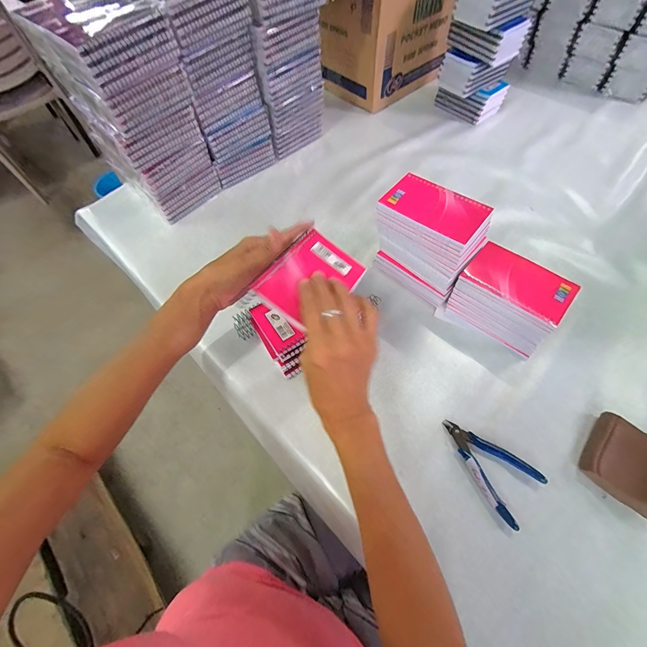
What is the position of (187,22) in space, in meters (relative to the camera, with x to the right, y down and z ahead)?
(-0.197, -0.435, 0.465)

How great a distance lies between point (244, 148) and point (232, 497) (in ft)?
3.353

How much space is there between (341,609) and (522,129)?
3.283 ft

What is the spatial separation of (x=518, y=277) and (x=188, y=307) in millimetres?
426

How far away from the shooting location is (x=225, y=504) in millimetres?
1049

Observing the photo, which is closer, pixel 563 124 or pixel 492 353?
pixel 492 353

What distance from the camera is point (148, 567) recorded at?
98.7cm

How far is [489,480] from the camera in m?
0.381

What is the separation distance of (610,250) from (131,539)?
1.429m

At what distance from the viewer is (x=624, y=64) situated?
75.5 centimetres

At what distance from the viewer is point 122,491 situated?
104.2cm

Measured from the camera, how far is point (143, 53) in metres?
0.444

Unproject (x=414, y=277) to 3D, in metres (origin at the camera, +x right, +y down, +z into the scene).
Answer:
(0.144, -0.073, 0.512)

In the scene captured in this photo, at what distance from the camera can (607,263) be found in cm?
53.0

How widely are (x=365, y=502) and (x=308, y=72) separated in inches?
29.26

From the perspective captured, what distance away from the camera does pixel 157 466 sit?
1062 millimetres

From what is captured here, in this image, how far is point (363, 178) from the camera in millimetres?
687

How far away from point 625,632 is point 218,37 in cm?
89.4

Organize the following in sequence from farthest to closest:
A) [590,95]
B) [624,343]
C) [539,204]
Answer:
[590,95]
[539,204]
[624,343]

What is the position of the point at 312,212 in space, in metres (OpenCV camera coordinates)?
(-0.020, -0.211, 0.615)

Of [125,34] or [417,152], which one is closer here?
[125,34]

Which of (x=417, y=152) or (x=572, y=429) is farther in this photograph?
(x=417, y=152)

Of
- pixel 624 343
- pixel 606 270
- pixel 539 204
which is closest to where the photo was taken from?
pixel 624 343
